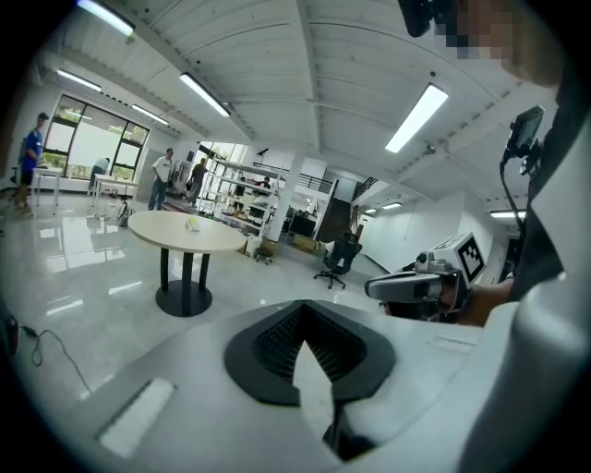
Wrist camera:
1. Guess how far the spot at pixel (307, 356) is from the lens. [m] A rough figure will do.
1.04 metres
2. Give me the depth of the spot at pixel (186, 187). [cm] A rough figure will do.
522 centimetres
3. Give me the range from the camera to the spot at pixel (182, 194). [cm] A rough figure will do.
514 centimetres
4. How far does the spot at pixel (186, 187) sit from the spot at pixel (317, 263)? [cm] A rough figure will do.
652 centimetres
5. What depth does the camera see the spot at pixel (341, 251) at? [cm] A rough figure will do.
248 centimetres
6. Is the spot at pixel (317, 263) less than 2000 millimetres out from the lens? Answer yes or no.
no
